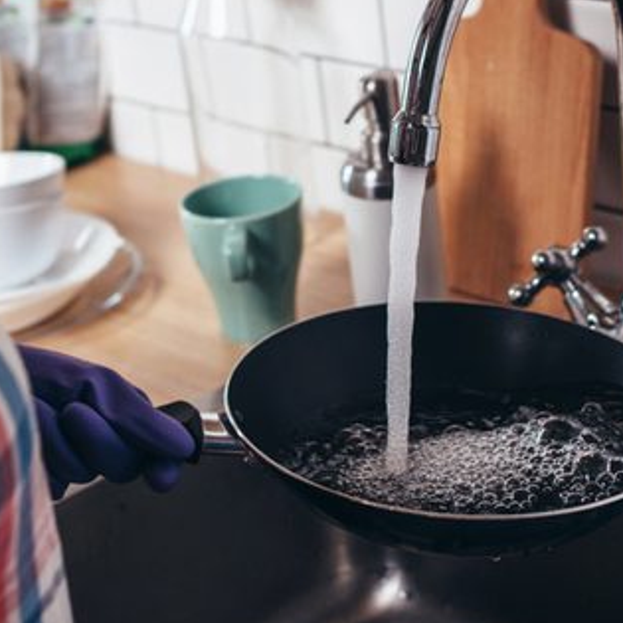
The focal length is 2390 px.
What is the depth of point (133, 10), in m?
1.95
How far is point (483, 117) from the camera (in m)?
1.61
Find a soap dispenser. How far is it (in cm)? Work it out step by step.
Location: (380, 202)
Opposite edges: (366, 76), (386, 299)
Size in pixels = √((386 − 366)² + (299 − 76)²) = 224 px
Real size ≈ 14.9 cm
Depth = focal length × real size ÷ size in pixels = 2390 × 14.9 ÷ 224 = 159.0 cm
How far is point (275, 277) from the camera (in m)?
1.61
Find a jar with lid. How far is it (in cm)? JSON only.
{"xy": [240, 52], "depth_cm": 175.0}
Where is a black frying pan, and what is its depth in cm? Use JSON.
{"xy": [440, 362], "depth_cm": 145.7}
